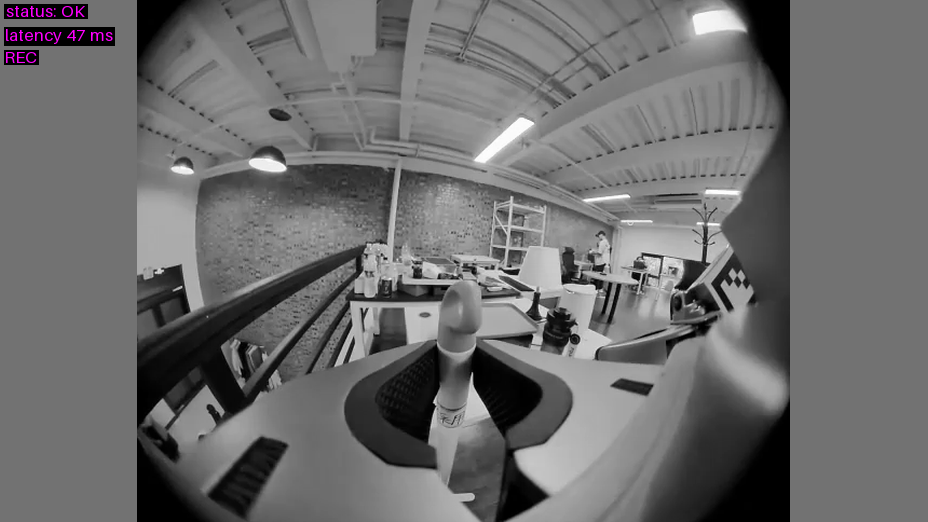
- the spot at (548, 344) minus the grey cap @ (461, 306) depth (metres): 0.35
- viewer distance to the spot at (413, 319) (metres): 0.68
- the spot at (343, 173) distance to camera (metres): 2.37
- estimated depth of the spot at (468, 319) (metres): 0.08
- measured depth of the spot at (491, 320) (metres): 0.56
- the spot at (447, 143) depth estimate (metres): 2.86
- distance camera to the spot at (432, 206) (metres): 3.16
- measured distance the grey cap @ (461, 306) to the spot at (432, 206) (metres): 3.34
